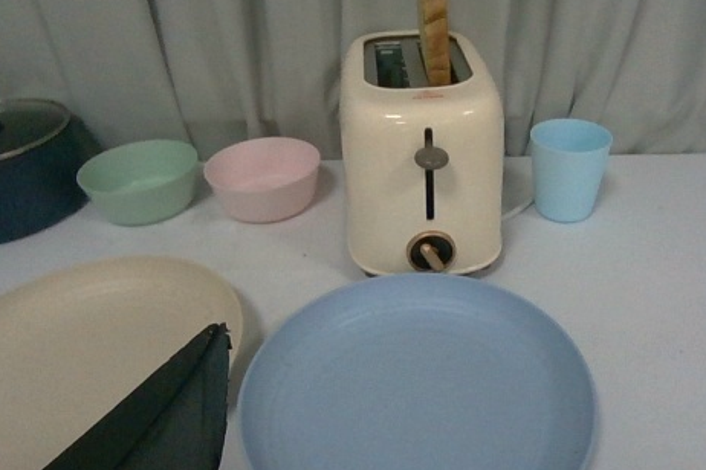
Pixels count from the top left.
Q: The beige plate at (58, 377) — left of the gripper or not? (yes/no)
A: yes
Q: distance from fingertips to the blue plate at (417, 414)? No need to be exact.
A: 0.33 m
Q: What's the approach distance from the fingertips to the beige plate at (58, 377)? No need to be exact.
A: 0.23 m
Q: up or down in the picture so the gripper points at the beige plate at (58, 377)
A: down
